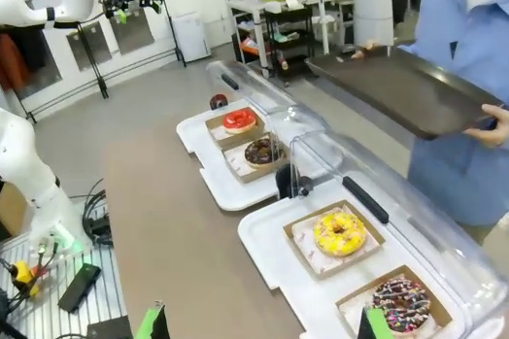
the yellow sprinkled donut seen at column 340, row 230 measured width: 9 centimetres
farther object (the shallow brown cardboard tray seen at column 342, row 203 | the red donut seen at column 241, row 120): the red donut
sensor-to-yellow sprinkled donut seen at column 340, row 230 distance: 65 centimetres
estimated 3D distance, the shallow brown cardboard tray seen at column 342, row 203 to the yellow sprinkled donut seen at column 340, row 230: 6 centimetres
